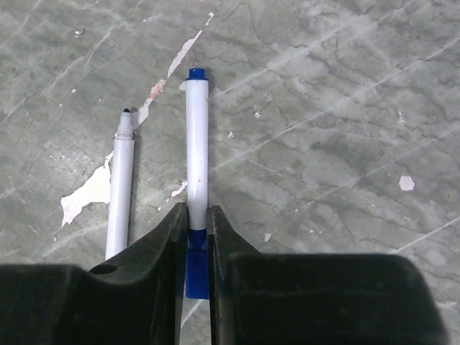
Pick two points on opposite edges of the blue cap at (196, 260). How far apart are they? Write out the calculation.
Physical size ≈ 3.4 cm
Opposite edges: (196, 230), (196, 298)
Size in pixels = 298 − 230 = 68 px
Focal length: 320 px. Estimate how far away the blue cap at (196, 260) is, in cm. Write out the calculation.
Distance = focal length × physical size / size in pixels = 320 × 3.4 / 68 = 16.0 cm
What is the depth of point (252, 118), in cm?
14.5
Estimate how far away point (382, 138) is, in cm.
14.2
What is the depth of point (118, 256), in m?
0.089
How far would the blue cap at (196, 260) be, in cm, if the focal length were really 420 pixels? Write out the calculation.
Distance = focal length × physical size / size in pixels = 420 × 3.4 / 68 = 21.0 cm
